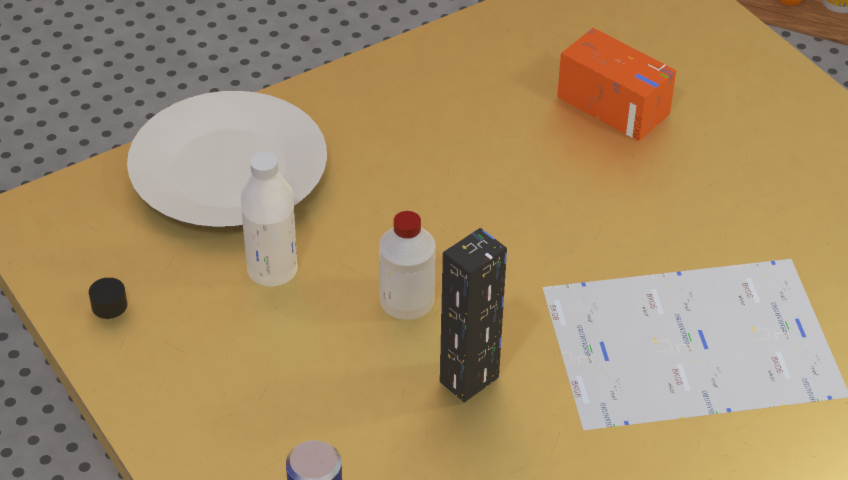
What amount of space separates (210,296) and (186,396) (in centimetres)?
14.7

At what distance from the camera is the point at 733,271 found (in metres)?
2.002

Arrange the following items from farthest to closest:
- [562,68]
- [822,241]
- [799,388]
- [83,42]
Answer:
[83,42]
[562,68]
[822,241]
[799,388]

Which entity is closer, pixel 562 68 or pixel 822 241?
pixel 822 241

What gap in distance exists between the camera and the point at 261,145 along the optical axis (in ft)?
7.018

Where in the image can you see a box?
(472, 313)

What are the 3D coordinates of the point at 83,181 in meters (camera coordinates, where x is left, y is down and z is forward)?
(0.414, -0.071, 2.097)

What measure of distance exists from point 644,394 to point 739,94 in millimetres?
525

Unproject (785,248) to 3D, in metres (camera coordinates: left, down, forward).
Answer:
(-0.425, 0.010, 2.029)

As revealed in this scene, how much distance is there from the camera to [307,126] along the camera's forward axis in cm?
214.0

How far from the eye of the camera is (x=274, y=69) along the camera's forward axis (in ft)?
10.699

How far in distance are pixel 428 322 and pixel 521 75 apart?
447 mm

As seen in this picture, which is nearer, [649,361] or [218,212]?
[649,361]

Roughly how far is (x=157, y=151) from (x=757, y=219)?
2.405 feet

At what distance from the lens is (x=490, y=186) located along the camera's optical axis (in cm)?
209.8

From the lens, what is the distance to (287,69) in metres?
3.261

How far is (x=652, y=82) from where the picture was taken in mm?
2122

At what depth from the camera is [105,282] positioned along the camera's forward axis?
1.946 metres
